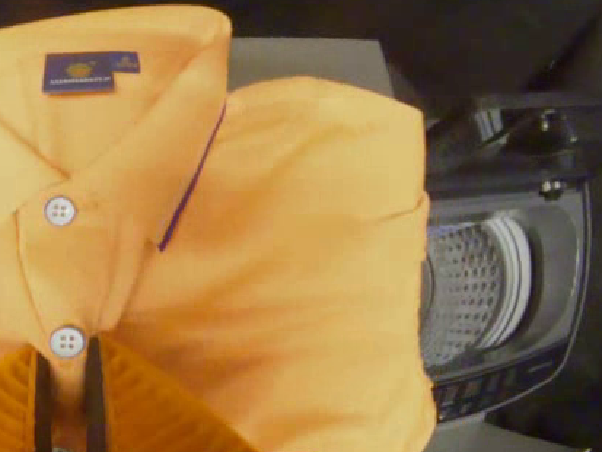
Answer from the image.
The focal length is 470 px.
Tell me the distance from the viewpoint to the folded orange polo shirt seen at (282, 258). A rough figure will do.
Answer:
7 inches
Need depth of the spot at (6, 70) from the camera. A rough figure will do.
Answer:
6 inches
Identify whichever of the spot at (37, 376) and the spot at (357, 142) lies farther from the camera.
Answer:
The spot at (357, 142)
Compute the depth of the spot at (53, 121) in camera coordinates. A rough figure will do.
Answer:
6 inches
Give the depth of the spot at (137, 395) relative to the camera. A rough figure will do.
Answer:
4 inches
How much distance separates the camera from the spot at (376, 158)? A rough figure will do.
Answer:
8 inches
